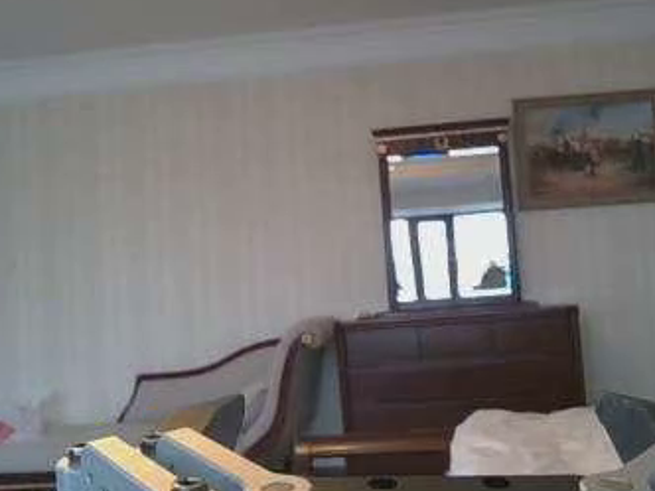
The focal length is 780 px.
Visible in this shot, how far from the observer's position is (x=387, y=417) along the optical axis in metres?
3.637

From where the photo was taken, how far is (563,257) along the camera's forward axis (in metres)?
4.007

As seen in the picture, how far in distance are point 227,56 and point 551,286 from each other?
7.061 feet

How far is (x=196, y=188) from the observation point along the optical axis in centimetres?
430.9

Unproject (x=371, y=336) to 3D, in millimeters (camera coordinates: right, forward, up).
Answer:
(213, 3674, -426)

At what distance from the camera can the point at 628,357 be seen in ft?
12.863

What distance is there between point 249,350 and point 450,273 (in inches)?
44.46

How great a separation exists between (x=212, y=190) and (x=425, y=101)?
125.3 centimetres

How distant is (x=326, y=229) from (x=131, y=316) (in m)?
1.165

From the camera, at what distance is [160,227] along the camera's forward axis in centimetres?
432.4

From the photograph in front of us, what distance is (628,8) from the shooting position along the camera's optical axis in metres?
4.051

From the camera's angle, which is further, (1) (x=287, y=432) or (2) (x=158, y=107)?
(2) (x=158, y=107)

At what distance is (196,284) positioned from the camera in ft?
14.026

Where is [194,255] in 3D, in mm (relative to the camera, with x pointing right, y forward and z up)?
(-716, 4288, -51)

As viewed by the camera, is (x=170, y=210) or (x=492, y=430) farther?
(x=170, y=210)

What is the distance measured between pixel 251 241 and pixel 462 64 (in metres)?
1.488

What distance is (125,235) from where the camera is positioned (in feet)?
14.274

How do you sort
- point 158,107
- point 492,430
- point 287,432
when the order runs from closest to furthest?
point 492,430 < point 287,432 < point 158,107

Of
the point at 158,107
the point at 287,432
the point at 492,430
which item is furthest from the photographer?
the point at 158,107

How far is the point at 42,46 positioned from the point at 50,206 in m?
0.866

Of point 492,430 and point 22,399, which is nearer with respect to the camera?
point 492,430

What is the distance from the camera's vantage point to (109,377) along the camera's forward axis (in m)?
4.303

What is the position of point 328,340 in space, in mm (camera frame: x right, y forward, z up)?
(9, 3683, -443)
